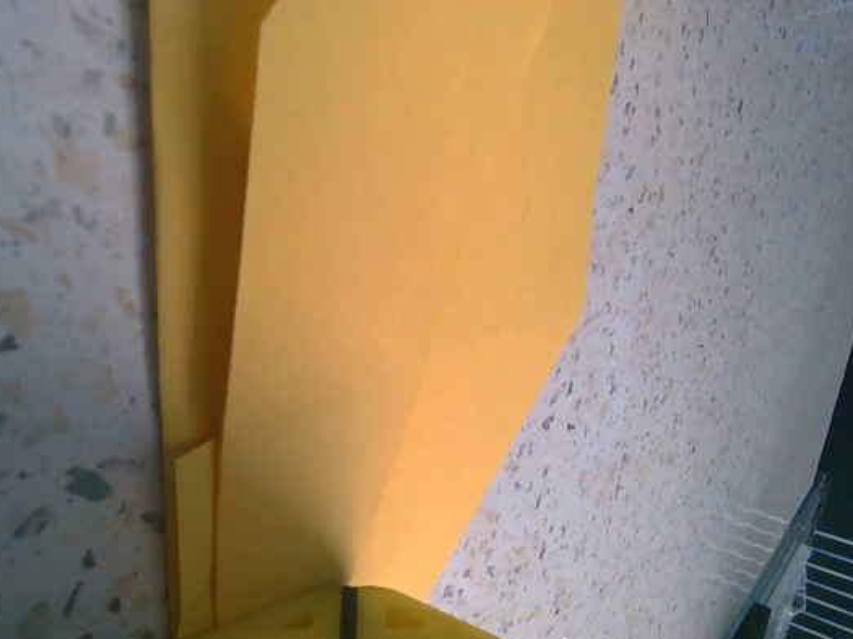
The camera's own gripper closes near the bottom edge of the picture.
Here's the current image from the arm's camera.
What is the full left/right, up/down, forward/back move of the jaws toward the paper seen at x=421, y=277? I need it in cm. 1.0 centimeters to the right / 4.7 centimeters up / 1.7 centimeters forward
